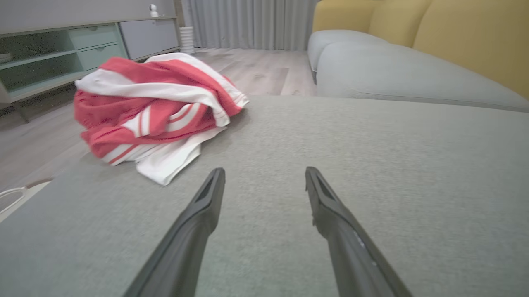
Q1. Using depth, how far is the low cabinet from the garment? [inches]
A1. 74.6 inches

Q2. Does the garment fit in 10 inches of space side to side? True or false?
A2. true

Q3. Which is nearest the camera out of the garment and the low cabinet?
A3. the garment

